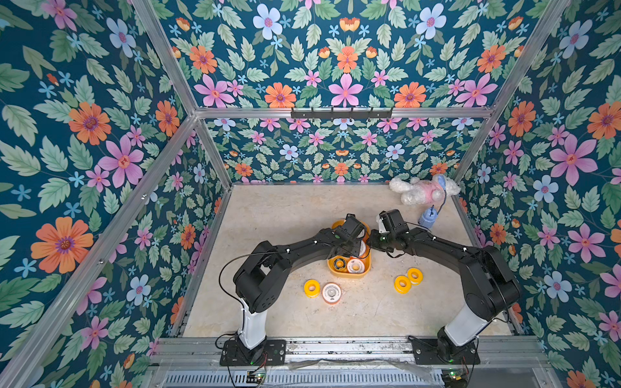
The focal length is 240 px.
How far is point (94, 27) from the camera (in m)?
0.574
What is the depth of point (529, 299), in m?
0.814
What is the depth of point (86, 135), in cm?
55.5
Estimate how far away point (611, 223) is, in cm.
57.6
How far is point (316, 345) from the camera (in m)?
0.771
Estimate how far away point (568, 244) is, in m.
0.684
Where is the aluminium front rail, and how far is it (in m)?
(294, 345), 0.771 m
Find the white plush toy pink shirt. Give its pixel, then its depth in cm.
(414, 191), 105.5 cm
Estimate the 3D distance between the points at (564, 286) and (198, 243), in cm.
129.9
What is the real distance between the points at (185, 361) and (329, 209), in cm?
76.1
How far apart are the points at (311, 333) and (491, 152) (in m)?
1.005
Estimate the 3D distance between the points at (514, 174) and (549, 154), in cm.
14.3
